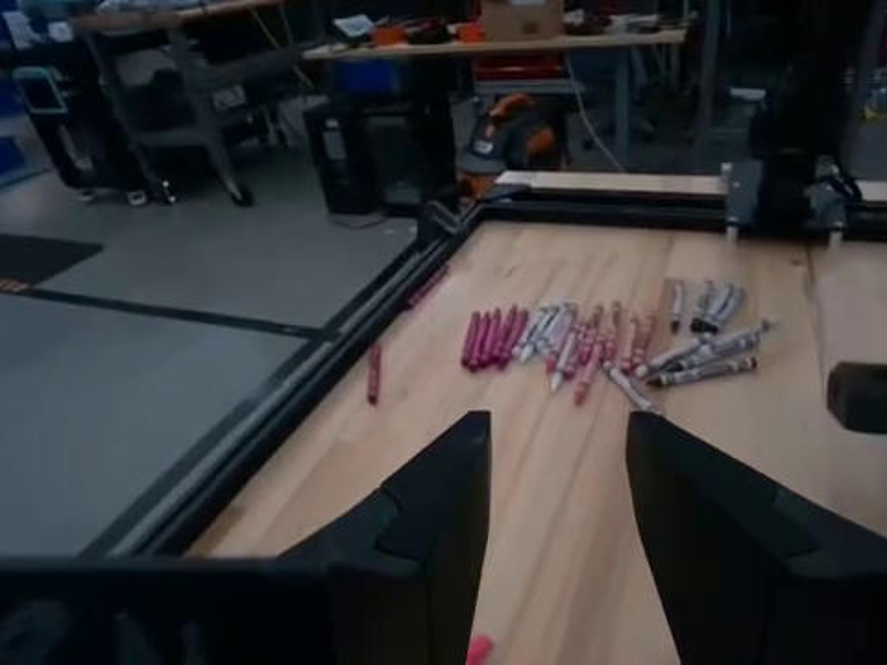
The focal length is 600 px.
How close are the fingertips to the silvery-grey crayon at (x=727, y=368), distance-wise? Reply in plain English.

0.403 m, roughly.

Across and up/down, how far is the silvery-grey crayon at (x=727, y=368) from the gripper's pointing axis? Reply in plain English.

You'd move 0.158 m to the right and 0.131 m down.

